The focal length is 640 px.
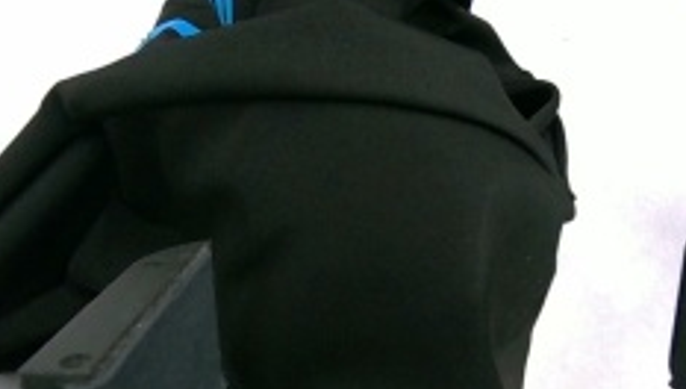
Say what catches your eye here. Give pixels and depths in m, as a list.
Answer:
- cloth [363, 263]: 0.113 m

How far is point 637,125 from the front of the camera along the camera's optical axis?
31.2 cm

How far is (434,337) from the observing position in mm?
110

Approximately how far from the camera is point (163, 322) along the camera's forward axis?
0.08 metres

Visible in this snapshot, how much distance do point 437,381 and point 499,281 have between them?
2.5 centimetres

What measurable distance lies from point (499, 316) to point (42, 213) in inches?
3.91

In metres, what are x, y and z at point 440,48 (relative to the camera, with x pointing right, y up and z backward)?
(0.019, 0.028, -0.123)

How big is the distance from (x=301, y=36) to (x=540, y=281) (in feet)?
0.24

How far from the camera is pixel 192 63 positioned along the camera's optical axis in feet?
0.41

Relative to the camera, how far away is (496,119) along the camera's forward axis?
0.13 m

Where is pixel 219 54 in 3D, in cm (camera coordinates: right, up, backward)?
(-2.3, 2.6, -12.4)

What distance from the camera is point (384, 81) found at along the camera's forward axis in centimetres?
12.0

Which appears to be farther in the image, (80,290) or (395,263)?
(80,290)

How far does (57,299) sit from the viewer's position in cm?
15.2

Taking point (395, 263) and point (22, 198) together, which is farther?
point (22, 198)

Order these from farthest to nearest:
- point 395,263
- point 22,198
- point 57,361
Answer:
point 22,198 → point 395,263 → point 57,361

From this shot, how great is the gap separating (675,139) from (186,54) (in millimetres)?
275

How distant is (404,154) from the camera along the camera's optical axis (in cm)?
11.7
